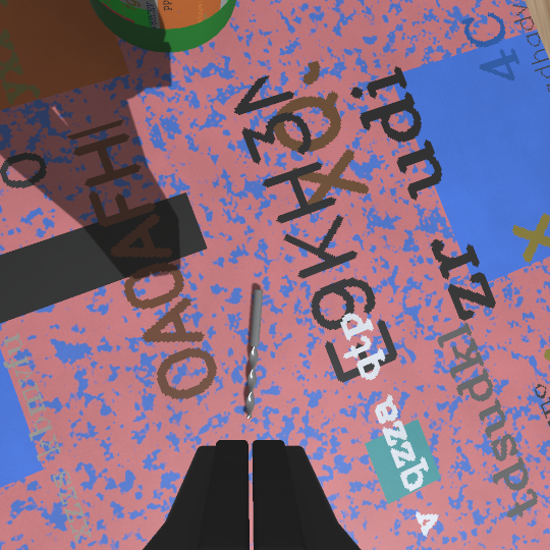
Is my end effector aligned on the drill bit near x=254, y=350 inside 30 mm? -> yes
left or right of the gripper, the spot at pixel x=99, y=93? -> left
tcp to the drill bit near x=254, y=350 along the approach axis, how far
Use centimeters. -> about 7.5 cm
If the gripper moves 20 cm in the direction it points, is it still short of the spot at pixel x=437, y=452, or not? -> no
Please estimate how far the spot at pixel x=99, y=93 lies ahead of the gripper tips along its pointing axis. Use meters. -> about 0.080 m
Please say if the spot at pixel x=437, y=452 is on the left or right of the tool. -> right
